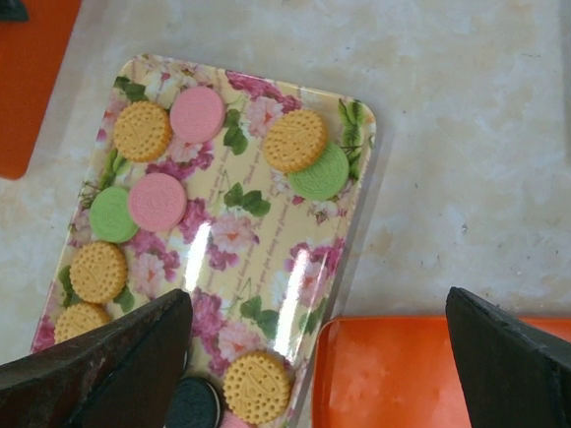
In the image, the orange cookie located at [296, 138] is, relative to the pink cookie located at [157, 201], on the right.
The horizontal direction the pink cookie located at [157, 201] must move in the image to reach the orange compartment box located at [392, 425] is right.
The pink cookie located at [157, 201] is the target; the vertical direction the orange compartment box located at [392, 425] needs to travel in the image is up.
The vertical direction in the picture that takes the floral tray located at [252, 248] to the orange compartment box located at [392, 425] is down.
Side of the gripper the floral tray located at [252, 248] is on (as seen in the image): left
